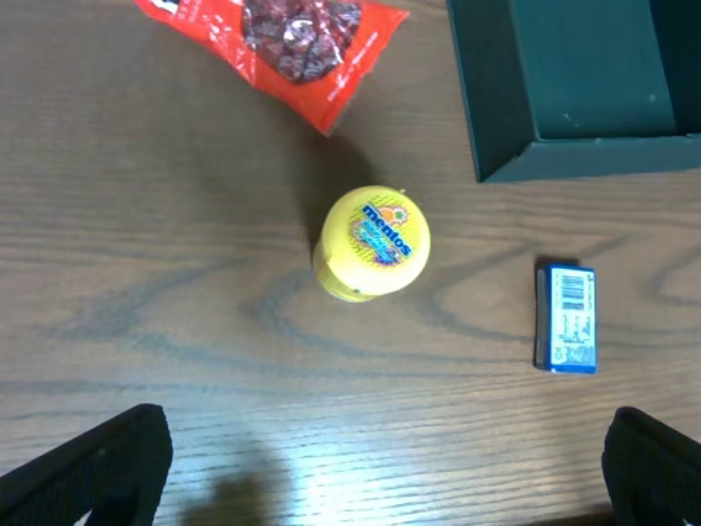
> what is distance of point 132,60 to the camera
32.7 centimeters.
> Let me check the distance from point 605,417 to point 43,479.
About 37.1 centimeters.
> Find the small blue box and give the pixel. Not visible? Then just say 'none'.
565,317
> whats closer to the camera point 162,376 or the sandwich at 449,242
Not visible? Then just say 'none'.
none
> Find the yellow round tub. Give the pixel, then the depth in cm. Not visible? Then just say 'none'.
371,243, 23.8 centimeters
